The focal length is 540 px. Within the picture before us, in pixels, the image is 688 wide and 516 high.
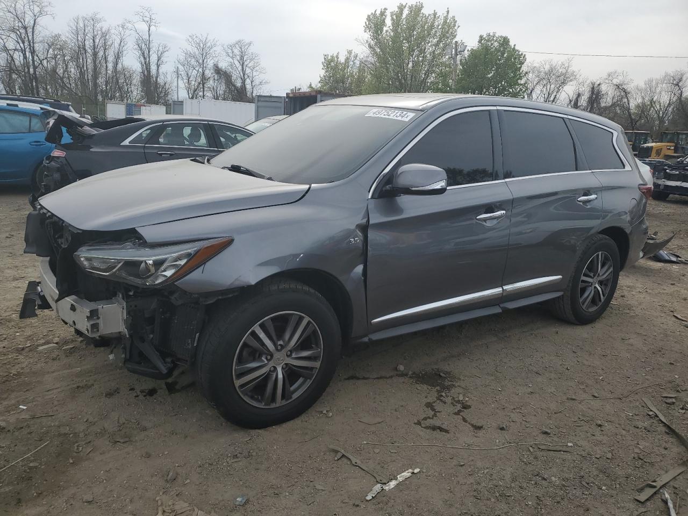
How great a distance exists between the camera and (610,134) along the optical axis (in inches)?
191

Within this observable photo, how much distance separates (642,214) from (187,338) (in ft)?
13.7

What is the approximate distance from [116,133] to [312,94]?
12881mm

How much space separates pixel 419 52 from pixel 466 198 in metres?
43.9

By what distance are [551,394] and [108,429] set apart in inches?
107

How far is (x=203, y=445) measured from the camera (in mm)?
2811

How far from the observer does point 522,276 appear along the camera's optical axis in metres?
3.99

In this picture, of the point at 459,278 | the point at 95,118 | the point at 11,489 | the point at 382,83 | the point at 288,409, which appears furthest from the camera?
the point at 382,83

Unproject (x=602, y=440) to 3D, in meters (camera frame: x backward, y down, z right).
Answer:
(-3.07, 1.04, 1.47)

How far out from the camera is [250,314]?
2.68m

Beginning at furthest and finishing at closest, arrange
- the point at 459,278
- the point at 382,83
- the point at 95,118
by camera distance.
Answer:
the point at 382,83
the point at 95,118
the point at 459,278

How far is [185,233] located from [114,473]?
1.20 m

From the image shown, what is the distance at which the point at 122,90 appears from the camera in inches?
1998

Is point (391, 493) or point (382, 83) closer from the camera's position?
point (391, 493)

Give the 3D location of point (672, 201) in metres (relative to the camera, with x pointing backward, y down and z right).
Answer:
(-15.27, -1.59, 9.28)

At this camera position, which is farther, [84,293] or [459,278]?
[459,278]

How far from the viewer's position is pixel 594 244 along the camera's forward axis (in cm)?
448

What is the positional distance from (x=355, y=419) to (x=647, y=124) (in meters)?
66.5

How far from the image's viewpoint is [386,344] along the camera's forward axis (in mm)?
4137

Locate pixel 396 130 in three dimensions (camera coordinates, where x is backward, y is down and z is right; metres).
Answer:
(-3.34, -0.79, 0.32)

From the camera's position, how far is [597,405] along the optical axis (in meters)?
3.46

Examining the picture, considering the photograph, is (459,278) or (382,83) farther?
(382,83)

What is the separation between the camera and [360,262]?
306 centimetres
